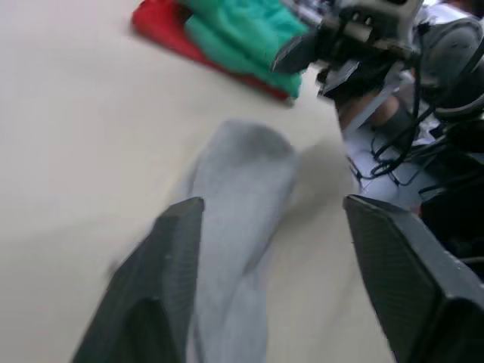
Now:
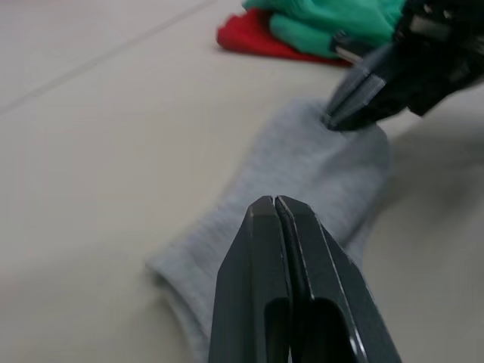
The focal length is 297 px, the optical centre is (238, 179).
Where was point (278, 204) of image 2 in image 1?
on the gripper
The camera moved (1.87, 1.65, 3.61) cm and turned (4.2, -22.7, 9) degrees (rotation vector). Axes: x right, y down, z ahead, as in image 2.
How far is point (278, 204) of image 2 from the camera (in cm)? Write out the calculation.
In image 1: it moves with the camera, so can't triangulate
Depth by eye ≈ 8.5 cm
